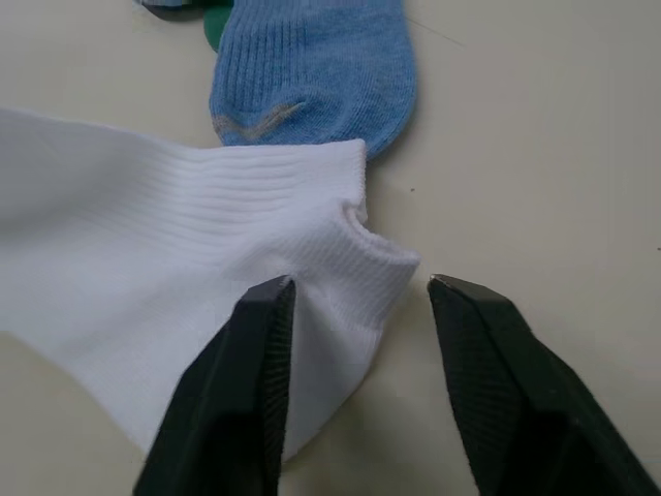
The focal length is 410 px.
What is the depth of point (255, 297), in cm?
7.7
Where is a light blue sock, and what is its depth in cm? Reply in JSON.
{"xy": [313, 71], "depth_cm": 14.3}
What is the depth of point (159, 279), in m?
0.117
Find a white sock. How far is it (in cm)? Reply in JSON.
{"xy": [136, 237], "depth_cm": 12.5}
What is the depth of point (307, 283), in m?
0.097
